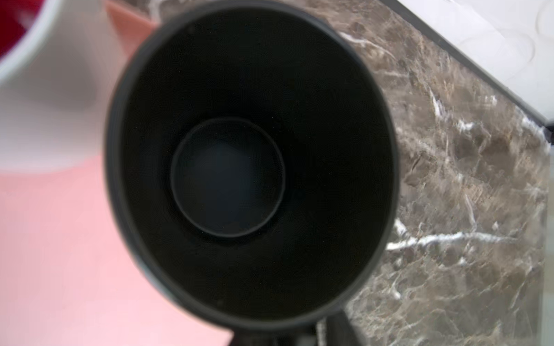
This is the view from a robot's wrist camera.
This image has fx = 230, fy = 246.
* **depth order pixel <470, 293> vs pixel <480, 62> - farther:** Pixel <480, 62>.
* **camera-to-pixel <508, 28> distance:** 24.0 cm.
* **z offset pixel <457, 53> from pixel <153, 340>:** 12.3 cm.
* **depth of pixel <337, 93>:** 8.2 cm.
